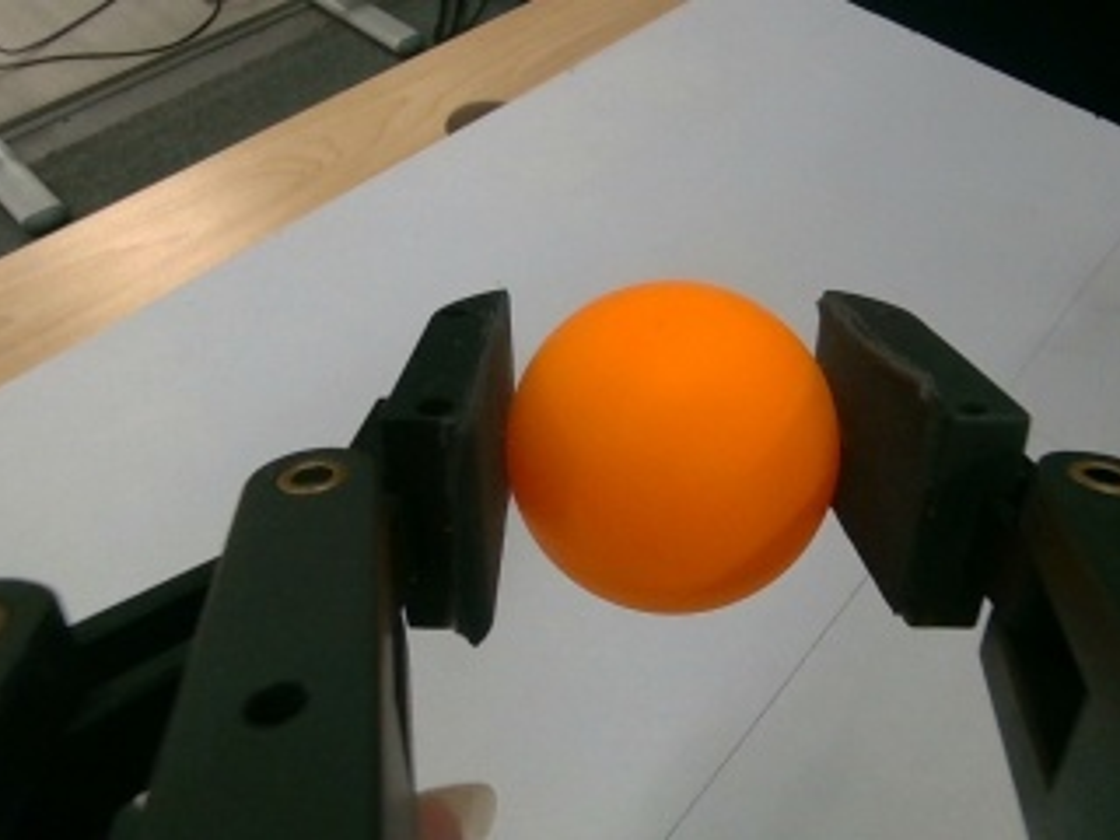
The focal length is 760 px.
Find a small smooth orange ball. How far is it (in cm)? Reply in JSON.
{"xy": [670, 418], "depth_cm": 9.5}
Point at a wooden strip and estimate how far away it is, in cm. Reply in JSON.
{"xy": [36, 302], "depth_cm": 35.5}
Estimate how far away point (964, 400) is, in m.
0.08
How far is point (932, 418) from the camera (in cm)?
8.3
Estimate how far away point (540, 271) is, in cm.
35.6
